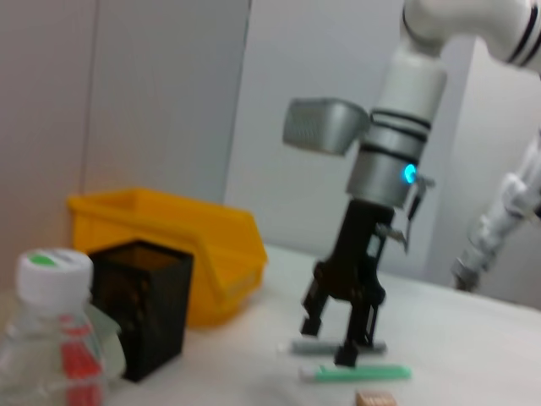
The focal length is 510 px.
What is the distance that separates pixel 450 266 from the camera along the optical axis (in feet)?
8.520

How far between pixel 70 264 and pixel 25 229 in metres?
0.370

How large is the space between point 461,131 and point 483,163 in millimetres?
183

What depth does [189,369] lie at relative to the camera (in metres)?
0.499

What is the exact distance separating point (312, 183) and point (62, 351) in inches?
29.74

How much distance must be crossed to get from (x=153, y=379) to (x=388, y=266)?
57.6 centimetres

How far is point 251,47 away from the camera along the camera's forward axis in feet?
3.165

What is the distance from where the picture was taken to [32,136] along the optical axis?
21.59 inches

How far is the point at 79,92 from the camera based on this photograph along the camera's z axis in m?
0.599

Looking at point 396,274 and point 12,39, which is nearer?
point 12,39

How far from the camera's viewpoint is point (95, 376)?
25.5 cm

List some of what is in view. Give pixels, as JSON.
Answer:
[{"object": "knife", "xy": [355, 372]}, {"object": "glue", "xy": [338, 345]}]

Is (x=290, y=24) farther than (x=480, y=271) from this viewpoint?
No

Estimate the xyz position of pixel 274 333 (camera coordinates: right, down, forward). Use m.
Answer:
(0.011, 0.151, 0.605)

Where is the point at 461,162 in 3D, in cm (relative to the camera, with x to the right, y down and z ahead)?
(95.5, -20.5, 251.0)

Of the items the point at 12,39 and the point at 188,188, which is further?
the point at 188,188

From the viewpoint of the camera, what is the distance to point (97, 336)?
17.38 inches

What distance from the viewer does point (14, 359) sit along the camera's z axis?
0.774ft
